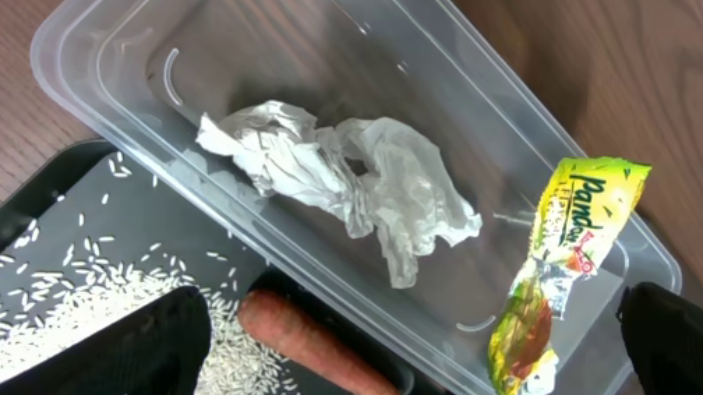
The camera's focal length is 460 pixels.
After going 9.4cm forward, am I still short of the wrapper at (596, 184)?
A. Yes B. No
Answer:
A
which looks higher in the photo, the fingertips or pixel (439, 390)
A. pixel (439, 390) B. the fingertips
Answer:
B
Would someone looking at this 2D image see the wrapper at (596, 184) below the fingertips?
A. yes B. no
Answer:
B
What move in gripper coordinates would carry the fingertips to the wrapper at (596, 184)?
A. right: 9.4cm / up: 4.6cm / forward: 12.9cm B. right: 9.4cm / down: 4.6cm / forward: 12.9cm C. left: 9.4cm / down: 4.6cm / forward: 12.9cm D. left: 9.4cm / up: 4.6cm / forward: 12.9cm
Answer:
B
